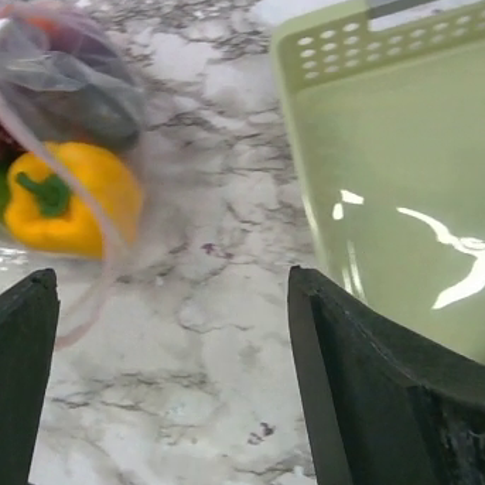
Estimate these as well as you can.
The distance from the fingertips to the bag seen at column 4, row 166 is 22.2 centimetres.
